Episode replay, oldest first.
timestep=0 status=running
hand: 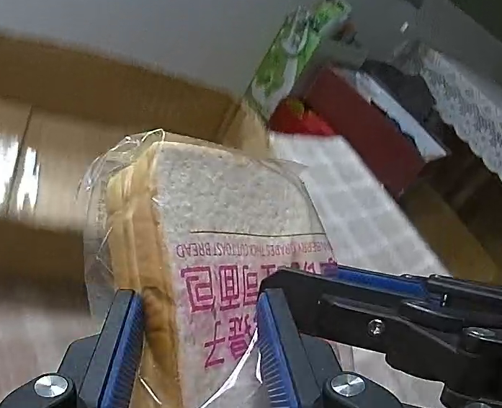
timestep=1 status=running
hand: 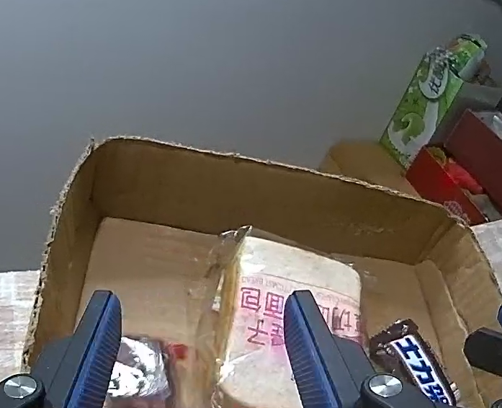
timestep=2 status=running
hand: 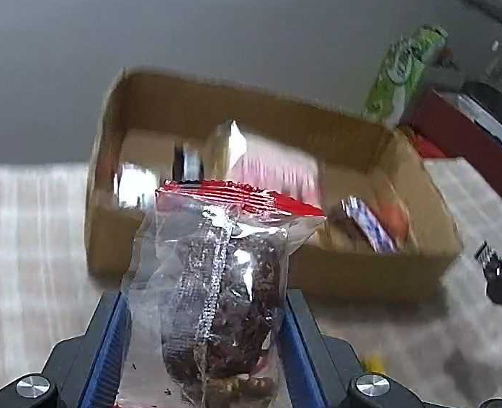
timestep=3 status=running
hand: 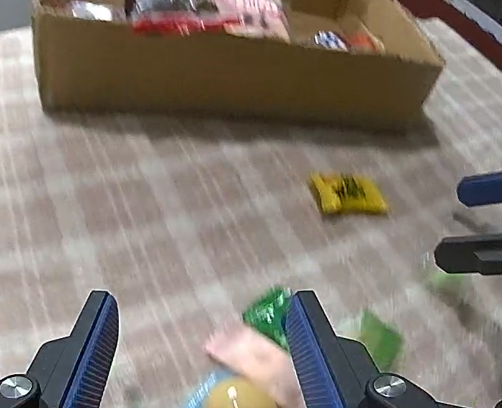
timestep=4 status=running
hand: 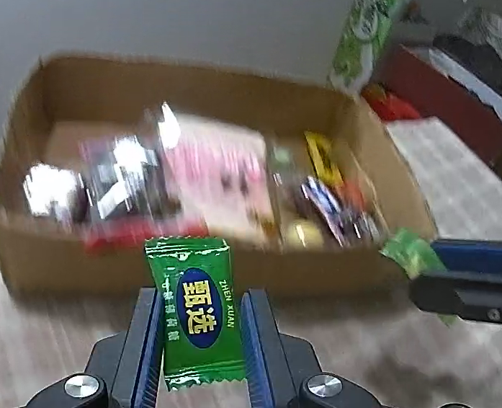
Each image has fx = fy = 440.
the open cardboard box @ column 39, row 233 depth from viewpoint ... 0.18 m
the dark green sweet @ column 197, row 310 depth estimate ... 0.12 m
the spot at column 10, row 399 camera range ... 0.18 m
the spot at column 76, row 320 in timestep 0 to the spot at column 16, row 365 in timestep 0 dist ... 0.05 m
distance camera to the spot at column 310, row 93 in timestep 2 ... 0.95 m
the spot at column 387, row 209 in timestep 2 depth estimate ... 0.35 m
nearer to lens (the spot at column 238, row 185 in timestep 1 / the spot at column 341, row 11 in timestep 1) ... the spot at column 238, row 185 in timestep 1
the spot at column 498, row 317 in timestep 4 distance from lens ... 0.14 m
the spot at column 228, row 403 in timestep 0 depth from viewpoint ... 0.12 m
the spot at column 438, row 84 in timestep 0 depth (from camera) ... 1.21 m
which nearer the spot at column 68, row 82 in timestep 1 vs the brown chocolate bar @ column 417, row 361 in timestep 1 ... the brown chocolate bar @ column 417, row 361 in timestep 1
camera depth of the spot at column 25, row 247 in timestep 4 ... 0.19 m
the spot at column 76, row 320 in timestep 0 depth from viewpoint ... 0.23 m
